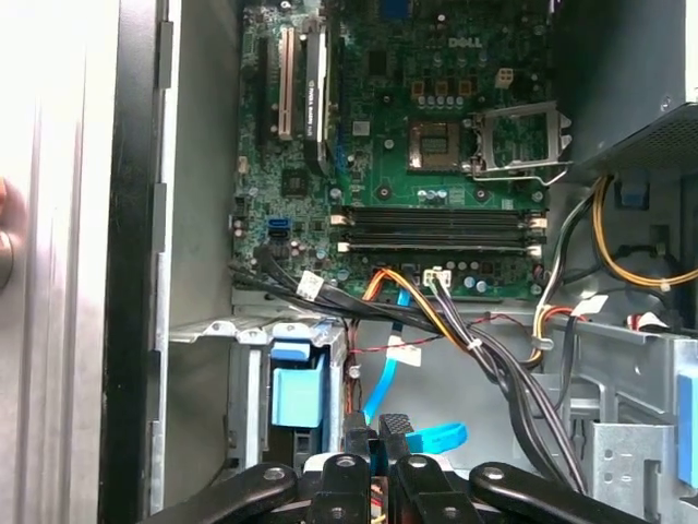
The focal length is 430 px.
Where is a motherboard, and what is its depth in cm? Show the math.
Position in the image: (404, 141)
Edges: (239, 140), (560, 152)
Span in pixels = sqrt((560 - 239)**2 + (152 - 140)**2) = 321 px
True span ~ 24.5 cm
Distance from the camera = focal length * true span / span in pixels = 430 * 24.5 / 321 = 32.8 cm
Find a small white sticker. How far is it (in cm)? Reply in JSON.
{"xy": [404, 354], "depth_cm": 29.2}
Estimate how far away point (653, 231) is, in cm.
33.5
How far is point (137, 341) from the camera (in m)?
0.190
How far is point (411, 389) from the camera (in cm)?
35.3
